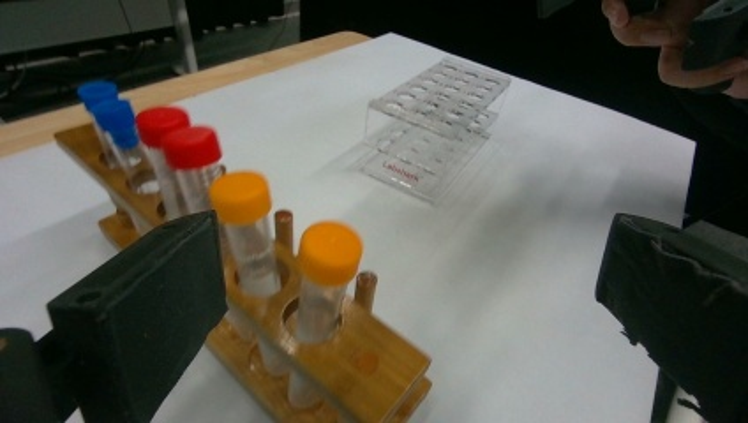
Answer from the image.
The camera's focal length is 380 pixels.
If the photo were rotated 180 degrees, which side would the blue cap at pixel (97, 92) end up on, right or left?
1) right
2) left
1) right
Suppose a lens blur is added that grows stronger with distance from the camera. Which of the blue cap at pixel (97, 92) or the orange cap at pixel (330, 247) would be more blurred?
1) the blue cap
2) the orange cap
1) the blue cap
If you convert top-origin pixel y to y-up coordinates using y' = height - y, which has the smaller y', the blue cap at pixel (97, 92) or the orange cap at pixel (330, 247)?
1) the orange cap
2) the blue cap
1) the orange cap
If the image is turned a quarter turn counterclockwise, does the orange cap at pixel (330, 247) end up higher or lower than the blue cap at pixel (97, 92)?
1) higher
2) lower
1) higher
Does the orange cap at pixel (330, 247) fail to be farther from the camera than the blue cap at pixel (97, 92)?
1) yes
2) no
1) yes
